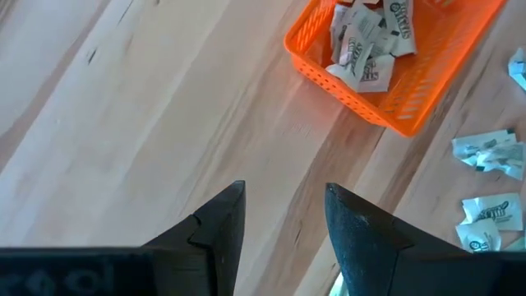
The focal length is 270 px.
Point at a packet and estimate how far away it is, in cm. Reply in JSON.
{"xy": [481, 239], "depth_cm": 23.7}
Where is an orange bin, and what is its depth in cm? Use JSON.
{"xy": [452, 21], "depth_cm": 23.4}
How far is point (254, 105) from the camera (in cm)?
23.7
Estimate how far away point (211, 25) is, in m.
0.236
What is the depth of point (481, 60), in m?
0.252
